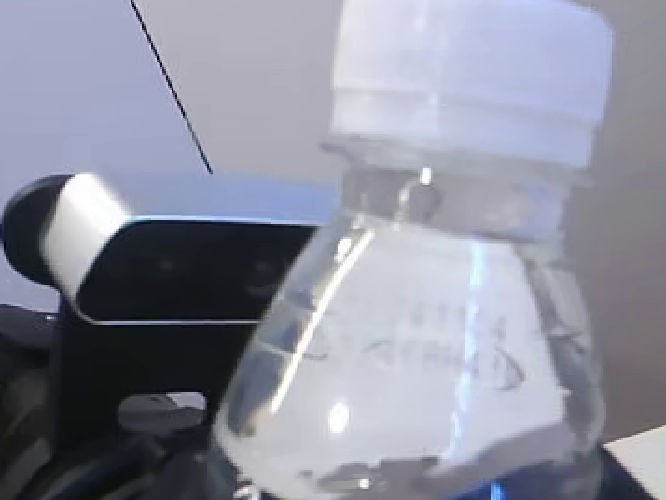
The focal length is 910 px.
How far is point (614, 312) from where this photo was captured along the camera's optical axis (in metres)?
1.276

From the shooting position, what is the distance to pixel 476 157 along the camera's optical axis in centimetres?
9.4

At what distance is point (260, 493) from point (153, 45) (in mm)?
1230

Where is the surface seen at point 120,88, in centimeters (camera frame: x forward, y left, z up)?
(128.1, 28.8, 21.9)

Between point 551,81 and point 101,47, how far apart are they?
1239 mm

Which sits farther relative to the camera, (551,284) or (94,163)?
(94,163)

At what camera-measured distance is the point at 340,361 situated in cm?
9.2

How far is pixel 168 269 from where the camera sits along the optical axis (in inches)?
7.24

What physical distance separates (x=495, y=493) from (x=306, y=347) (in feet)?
0.079

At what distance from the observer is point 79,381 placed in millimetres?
215

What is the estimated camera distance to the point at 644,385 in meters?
1.314

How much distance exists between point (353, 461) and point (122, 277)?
0.340 ft

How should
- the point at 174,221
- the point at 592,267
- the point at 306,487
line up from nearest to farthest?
the point at 306,487 < the point at 174,221 < the point at 592,267

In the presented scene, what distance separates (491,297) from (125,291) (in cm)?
10.6

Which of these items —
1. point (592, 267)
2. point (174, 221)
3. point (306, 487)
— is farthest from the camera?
point (592, 267)

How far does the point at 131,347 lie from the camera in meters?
0.207

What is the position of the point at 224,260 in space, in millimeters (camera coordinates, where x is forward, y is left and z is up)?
(188, 22, -2)

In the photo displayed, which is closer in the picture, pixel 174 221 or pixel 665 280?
pixel 174 221

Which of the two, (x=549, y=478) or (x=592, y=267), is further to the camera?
(x=592, y=267)

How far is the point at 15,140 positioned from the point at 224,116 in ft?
0.931

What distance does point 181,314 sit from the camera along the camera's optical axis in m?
0.194

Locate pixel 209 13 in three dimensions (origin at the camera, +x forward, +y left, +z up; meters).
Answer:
(1.233, 0.161, 0.310)

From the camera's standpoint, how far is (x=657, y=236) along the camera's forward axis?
48.90 inches
